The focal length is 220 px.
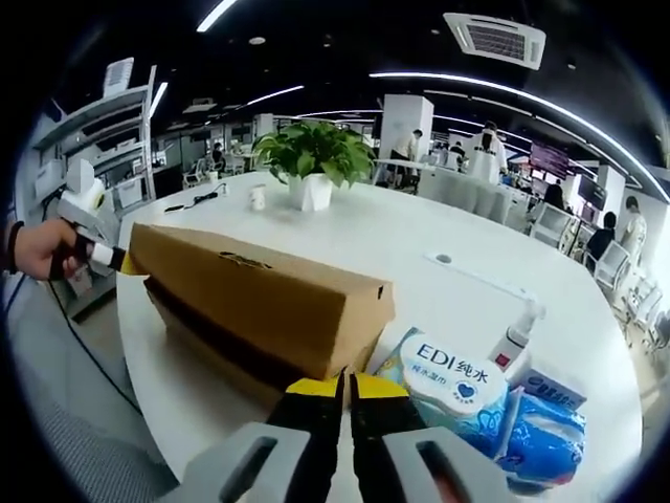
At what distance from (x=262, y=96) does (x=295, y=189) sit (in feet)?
19.913

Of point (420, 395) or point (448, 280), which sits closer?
point (420, 395)

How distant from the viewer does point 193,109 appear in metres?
3.651

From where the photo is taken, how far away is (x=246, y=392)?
0.642 feet

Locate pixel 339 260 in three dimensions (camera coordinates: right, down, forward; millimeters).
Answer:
(-12, -21, 445)

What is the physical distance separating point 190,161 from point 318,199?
249.16 inches

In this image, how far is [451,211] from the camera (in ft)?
2.829

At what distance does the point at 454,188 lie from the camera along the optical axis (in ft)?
3.234

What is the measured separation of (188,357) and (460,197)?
47.57 inches

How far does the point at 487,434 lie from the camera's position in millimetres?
116

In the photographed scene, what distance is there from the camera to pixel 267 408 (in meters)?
0.189

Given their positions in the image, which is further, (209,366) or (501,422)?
(209,366)

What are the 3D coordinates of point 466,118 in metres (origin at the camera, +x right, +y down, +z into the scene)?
(3.426, -4.316, 4.488)

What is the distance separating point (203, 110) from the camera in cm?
403.2

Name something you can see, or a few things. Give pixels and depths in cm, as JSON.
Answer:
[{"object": "potted plant", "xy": [312, 162], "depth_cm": 53.7}]

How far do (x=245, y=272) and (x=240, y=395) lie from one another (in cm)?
17.5

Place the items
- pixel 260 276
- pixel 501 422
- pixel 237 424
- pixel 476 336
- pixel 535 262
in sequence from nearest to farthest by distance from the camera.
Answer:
pixel 260 276, pixel 501 422, pixel 237 424, pixel 476 336, pixel 535 262

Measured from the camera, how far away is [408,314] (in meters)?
0.322
